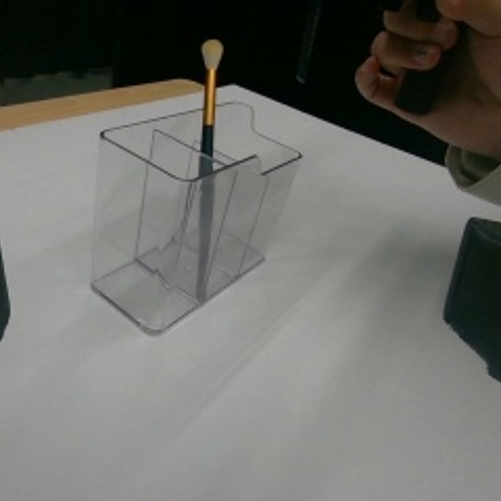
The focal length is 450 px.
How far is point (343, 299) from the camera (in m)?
0.325
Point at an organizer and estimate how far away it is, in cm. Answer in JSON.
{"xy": [186, 222], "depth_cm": 22.1}
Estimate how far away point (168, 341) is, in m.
0.262
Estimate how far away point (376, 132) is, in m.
0.954
